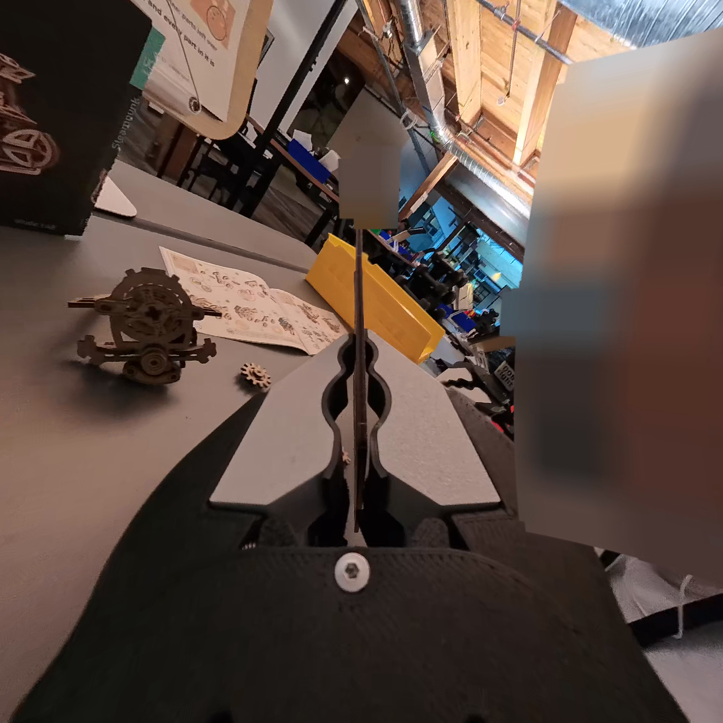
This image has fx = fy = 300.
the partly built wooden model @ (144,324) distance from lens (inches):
7
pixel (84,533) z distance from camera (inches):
5
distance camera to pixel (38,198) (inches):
9
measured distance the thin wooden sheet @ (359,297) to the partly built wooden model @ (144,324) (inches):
6
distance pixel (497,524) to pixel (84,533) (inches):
7
